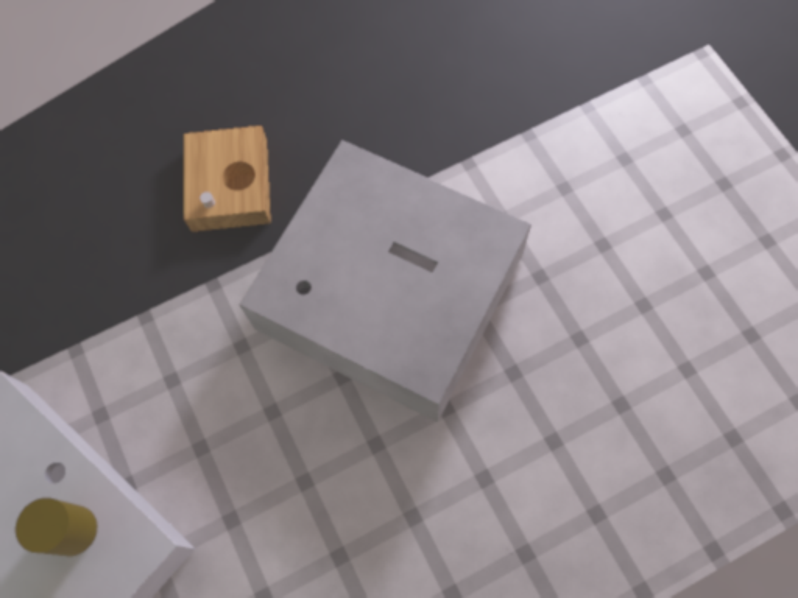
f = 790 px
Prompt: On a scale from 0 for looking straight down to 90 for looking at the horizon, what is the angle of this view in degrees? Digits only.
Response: 21

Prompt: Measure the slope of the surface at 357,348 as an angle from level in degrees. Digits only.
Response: 0

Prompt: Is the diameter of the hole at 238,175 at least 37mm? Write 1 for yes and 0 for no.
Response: 0

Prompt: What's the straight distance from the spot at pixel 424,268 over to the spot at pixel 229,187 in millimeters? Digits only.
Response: 177

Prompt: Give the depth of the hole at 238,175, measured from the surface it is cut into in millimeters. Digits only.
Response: 19

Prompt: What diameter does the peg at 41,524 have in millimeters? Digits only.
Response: 30

